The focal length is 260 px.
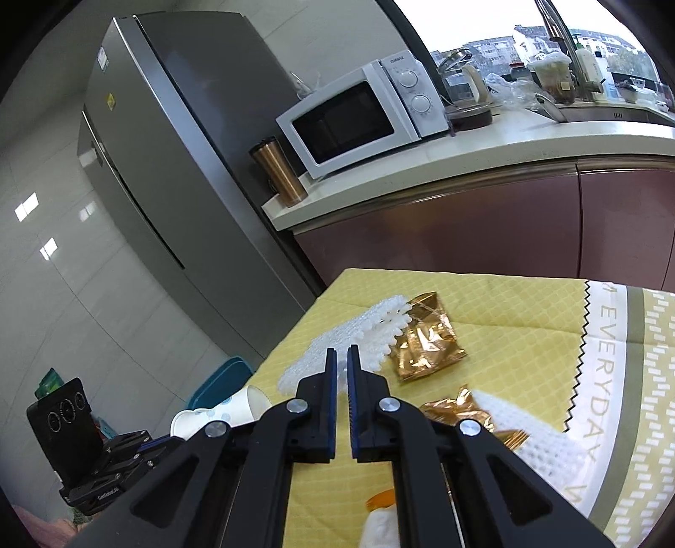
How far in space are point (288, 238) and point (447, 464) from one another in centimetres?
75.2

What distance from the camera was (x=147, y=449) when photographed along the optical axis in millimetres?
132

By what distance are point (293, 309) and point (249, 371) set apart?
32.3 cm

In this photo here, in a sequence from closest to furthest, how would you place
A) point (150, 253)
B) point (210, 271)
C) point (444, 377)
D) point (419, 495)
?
point (419, 495) < point (444, 377) < point (210, 271) < point (150, 253)

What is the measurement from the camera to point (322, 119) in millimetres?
661

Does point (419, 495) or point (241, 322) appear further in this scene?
point (241, 322)

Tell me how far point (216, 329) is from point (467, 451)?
1.40m

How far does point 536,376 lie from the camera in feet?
0.51

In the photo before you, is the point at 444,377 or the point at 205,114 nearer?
the point at 444,377

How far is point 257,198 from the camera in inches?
27.35

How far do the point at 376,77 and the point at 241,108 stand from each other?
0.43 m

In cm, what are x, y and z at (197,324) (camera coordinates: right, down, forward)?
(-81.7, 28.1, 134.4)

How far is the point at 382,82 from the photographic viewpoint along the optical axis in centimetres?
50.6

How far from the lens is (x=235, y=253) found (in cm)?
72.6

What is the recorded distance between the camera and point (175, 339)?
4.091 ft

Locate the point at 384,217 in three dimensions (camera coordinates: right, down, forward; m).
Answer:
(0.106, -0.128, 0.574)

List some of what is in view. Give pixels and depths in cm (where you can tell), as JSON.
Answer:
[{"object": "grey fridge", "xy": [168, 177], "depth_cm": 61.1}, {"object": "white foam net", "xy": [346, 342]}]

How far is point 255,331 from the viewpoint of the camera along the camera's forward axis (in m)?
1.04
